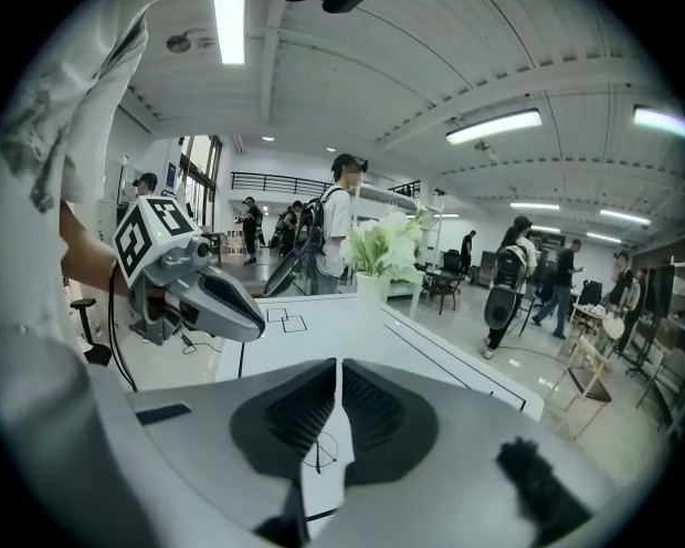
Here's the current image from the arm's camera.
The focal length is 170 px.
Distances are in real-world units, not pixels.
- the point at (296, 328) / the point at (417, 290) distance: 183.4 centimetres
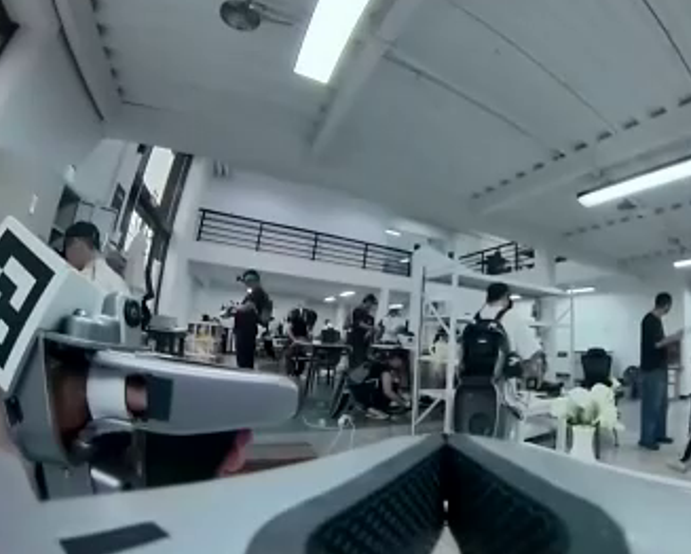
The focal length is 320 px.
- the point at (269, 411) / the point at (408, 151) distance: 307.2 centimetres
